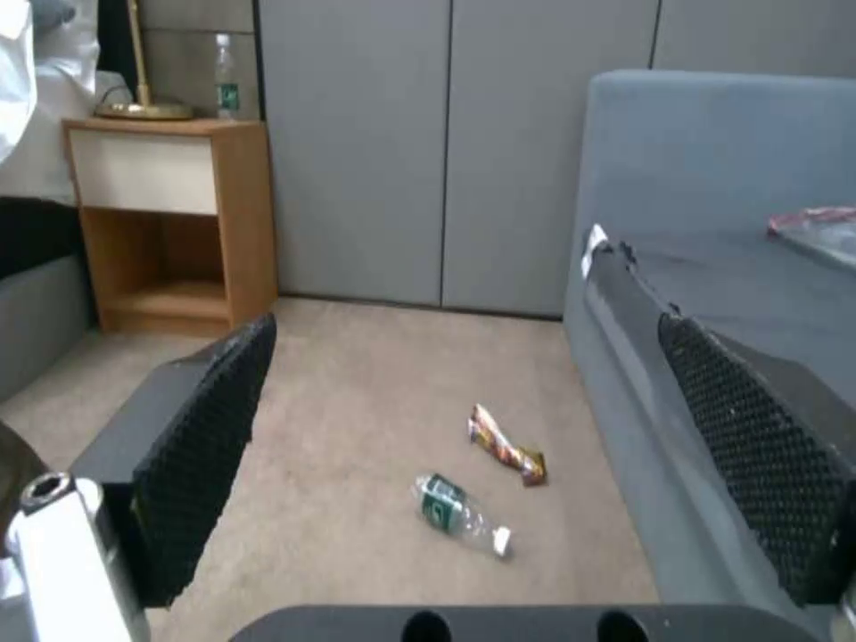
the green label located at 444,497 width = 6 cm.
